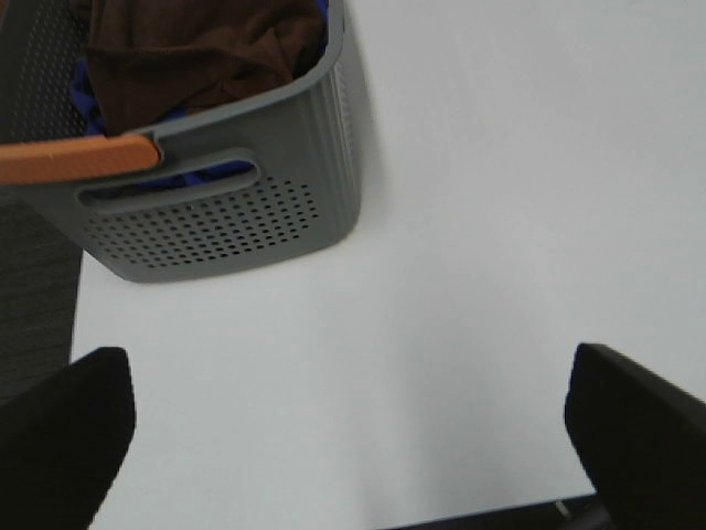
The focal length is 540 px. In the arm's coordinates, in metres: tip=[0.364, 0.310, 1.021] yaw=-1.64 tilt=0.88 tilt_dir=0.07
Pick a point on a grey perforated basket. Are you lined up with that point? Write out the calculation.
Grey perforated basket: pixel (222, 221)
Spot straight below the gripper: (409, 494)
Gap right in the image ≈ -0.124 m
Gap up in the image ≈ 0.176 m
Image right, in the arm's axes = (cos(yaw), sin(yaw)) = (cos(-1.64), sin(-1.64)) = (-0.069, -0.998)
Image up, in the arm's axes = (-sin(yaw), cos(yaw)) = (0.998, -0.069)
Move = gap right * image right + gap up * image up = -0.124 * (-0.069, -0.998) + 0.176 * (0.998, -0.069) = (0.184, 0.112) m
Target = tip + move = (0.364, 0.310) + (0.184, 0.112) = (0.548, 0.422) m
Distance to move = sqrt(0.184^2 + 0.112^2) = 0.215 m
Lined up (within 0.02 m)? 0.215 >= 0.02, so no
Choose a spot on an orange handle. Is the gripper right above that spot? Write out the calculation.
Orange handle: pixel (72, 159)
Spot straight below the gripper: (409, 494)
Gap right in the image ≈ -0.177 m
Gap up in the image ≈ 0.162 m
Image right, in the arm's axes = (cos(yaw), sin(yaw)) = (cos(-1.64), sin(-1.64)) = (-0.069, -0.998)
Image up, in the arm's axes = (-sin(yaw), cos(yaw)) = (0.998, -0.069)
Move = gap right * image right + gap up * image up = -0.177 * (-0.069, -0.998) + 0.162 * (0.998, -0.069) = (0.174, 0.165) m
Target = tip + move = (0.364, 0.310) + (0.174, 0.165) = (0.538, 0.475) m
Distance to move = sqrt(0.174^2 + 0.165^2) = 0.240 m
Lined up (within 0.02 m)? 0.240 >= 0.02, so no
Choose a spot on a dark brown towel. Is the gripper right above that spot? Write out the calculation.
Dark brown towel: pixel (194, 49)
Spot straight below the gripper: (409, 494)
Gap right in the image ≈ -0.151 m
Gap up in the image ≈ 0.318 m
Image right, in the arm's axes = (cos(yaw), sin(yaw)) = (cos(-1.64), sin(-1.64)) = (-0.069, -0.998)
Image up, in the arm's axes = (-sin(yaw), cos(yaw)) = (0.998, -0.069)
Move = gap right * image right + gap up * image up = -0.151 * (-0.069, -0.998) + 0.318 * (0.998, -0.069) = (0.328, 0.129) m
Target = tip + move = (0.364, 0.310) + (0.328, 0.129) = (0.692, 0.439) m
Distance to move = sqrt(0.328^2 + 0.129^2) = 0.352 m
Lined up (within 0.02 m)? 0.352 >= 0.02, so no
